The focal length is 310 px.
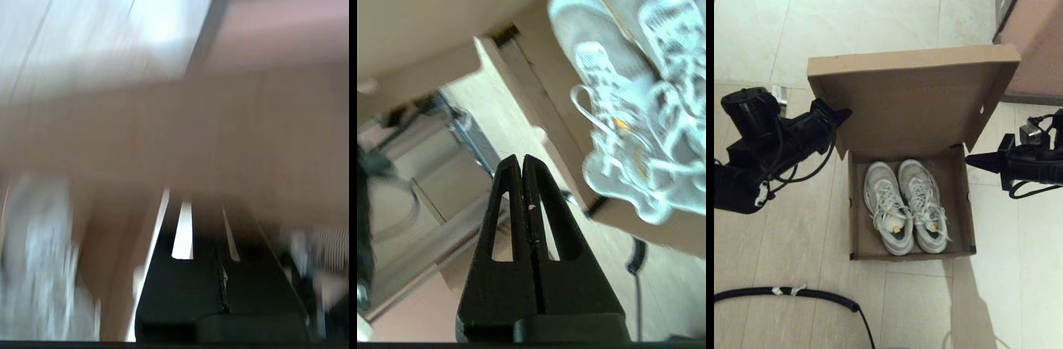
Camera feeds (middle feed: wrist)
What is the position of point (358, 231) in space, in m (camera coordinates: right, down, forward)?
(-0.228, 0.076, 0.387)

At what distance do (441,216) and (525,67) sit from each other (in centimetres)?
103.4

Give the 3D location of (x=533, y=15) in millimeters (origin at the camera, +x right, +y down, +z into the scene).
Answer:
(1, -204, 403)

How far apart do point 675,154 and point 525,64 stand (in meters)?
0.229

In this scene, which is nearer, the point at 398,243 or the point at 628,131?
the point at 628,131

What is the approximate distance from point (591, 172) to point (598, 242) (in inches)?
20.30

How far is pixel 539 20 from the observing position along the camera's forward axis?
1.333ft

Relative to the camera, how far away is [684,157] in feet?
0.892

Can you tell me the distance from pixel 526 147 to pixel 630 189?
1.509 ft

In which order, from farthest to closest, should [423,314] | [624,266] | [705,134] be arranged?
[423,314] > [624,266] > [705,134]

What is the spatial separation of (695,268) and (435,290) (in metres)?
1.008

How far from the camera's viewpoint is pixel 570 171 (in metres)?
0.448

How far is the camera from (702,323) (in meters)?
0.662

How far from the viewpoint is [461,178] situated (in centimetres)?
130.9

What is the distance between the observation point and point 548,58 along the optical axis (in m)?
0.420

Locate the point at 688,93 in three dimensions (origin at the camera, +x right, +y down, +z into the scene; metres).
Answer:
(0.119, -0.062, 0.254)

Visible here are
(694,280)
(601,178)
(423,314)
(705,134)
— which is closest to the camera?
(705,134)

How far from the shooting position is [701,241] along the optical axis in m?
0.331

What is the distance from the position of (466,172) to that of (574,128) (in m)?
0.929

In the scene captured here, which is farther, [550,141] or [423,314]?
[423,314]

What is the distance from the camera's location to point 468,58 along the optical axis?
0.392m

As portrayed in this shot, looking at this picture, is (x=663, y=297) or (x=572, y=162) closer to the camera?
(x=572, y=162)

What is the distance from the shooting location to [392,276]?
1.292 metres
